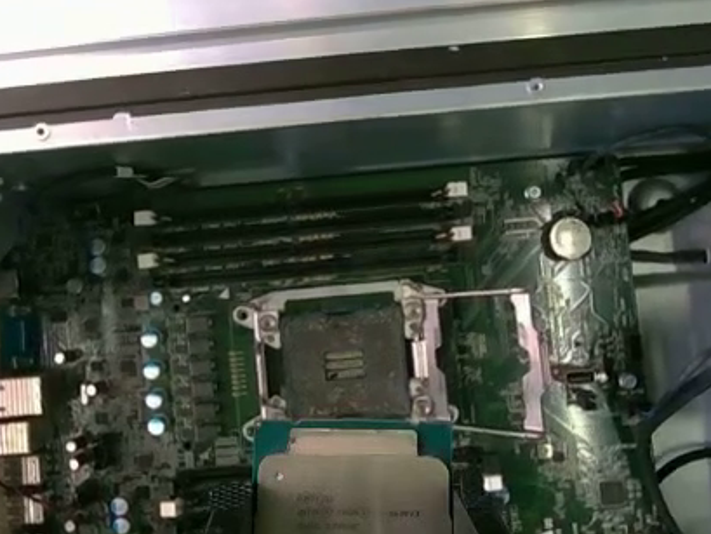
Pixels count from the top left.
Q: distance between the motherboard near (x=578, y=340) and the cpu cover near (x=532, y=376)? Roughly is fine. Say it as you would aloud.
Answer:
One inch
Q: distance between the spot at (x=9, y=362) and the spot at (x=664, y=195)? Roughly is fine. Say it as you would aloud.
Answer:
Thirteen inches
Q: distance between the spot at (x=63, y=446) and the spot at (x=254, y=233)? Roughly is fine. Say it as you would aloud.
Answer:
Five inches
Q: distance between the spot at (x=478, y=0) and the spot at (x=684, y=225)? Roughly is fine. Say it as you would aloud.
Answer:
Six inches
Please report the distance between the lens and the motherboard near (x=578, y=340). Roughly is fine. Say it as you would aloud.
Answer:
Thirteen inches
